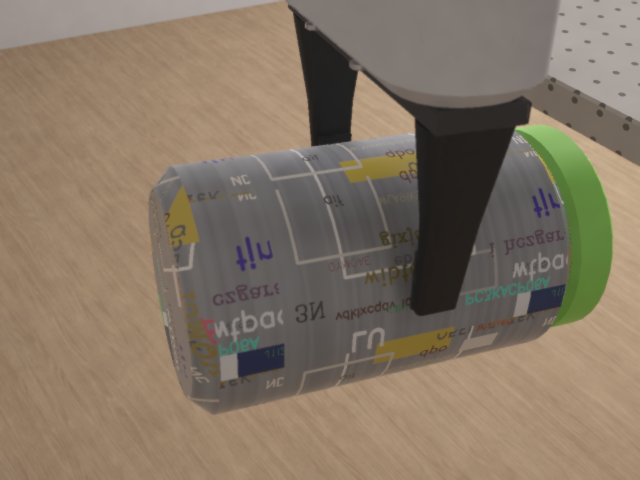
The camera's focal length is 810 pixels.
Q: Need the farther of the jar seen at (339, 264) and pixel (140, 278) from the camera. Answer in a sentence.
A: I think pixel (140, 278).
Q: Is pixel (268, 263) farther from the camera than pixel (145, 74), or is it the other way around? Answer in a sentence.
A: It would be pixel (145, 74).
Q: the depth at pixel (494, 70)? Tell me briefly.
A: Depth: 16.7 cm.
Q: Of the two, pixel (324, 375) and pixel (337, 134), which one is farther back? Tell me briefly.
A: Pixel (337, 134), I'd say.
